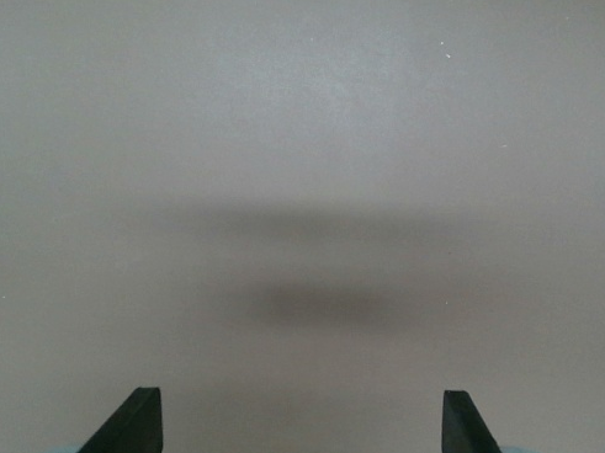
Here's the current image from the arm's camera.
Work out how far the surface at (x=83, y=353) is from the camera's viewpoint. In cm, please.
around 49.3 centimetres
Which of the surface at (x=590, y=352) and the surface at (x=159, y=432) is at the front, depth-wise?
the surface at (x=159, y=432)
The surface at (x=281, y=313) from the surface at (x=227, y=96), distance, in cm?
around 21.3 centimetres
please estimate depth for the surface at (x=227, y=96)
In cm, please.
around 44.1 centimetres
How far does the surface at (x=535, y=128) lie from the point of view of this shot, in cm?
around 43.0 centimetres
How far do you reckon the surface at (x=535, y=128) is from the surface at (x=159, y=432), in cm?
around 41.4 centimetres
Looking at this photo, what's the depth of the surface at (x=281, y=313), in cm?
around 47.4 centimetres
